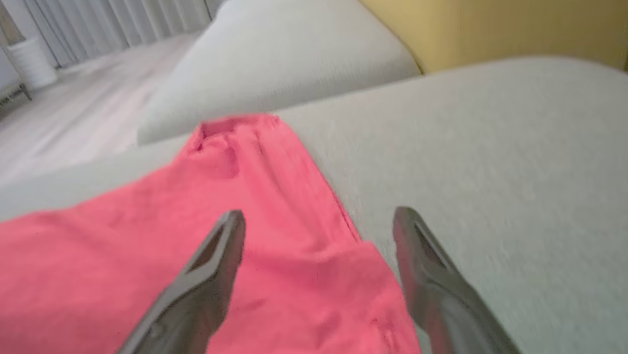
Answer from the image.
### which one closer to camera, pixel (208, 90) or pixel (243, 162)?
Pixel (243, 162)

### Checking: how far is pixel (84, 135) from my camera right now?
179.3 cm

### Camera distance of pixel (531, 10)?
53.3 cm

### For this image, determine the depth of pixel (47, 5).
346.7 cm

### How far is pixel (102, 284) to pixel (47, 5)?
437.9 cm

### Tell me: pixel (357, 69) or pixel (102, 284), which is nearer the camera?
Pixel (102, 284)

